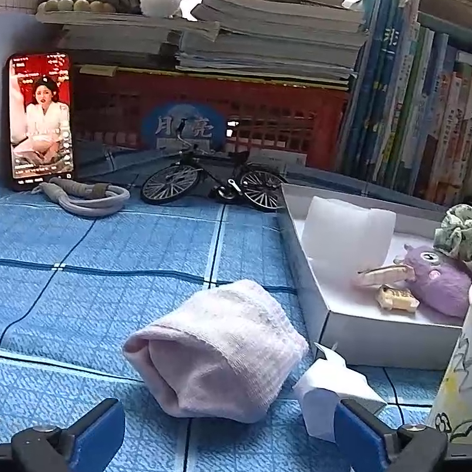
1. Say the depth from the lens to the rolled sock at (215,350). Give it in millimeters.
183
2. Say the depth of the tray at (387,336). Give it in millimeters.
236
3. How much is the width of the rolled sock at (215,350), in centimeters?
7.7
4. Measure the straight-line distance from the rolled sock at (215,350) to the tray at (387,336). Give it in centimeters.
10.9
